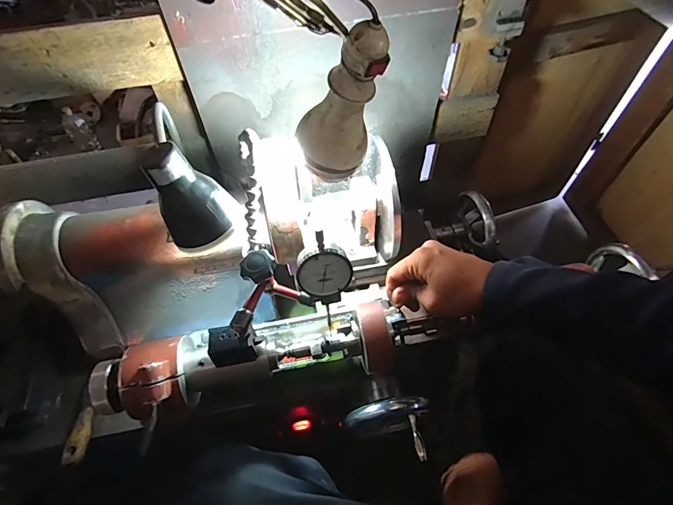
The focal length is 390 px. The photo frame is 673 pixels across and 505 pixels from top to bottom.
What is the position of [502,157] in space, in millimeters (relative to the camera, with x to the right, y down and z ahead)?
(555, -316, 1292)

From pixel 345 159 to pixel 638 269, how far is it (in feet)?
1.194

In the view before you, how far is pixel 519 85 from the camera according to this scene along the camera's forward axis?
1034mm

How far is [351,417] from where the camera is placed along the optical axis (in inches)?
20.67

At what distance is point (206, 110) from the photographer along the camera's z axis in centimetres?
67.8

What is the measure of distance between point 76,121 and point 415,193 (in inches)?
56.00

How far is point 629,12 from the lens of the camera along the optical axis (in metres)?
0.855

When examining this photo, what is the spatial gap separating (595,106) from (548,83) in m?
0.274

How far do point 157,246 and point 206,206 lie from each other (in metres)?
0.143

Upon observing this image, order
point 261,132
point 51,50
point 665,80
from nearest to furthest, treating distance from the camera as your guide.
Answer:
point 51,50, point 261,132, point 665,80

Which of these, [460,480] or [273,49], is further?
[273,49]

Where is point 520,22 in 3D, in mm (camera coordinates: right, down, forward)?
(300, -376, 633)

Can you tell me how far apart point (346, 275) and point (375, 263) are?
0.767 feet

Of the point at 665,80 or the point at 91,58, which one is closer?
the point at 91,58

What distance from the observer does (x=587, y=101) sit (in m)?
1.151

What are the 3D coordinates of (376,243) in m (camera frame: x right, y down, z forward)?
(0.062, -0.015, 0.606)

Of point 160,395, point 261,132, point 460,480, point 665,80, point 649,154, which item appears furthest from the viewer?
point 649,154

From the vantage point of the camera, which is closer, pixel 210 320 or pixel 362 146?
pixel 362 146

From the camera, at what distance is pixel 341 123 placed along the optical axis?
375mm

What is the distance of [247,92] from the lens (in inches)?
26.27

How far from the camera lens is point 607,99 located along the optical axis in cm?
117.8

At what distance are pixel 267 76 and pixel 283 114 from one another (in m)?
0.079

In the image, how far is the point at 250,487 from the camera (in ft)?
1.348
